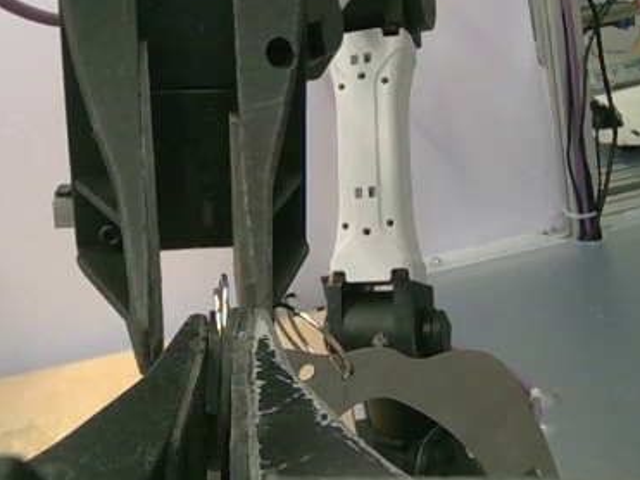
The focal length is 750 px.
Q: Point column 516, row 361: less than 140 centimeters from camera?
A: yes
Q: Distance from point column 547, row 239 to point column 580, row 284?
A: 107 millimeters
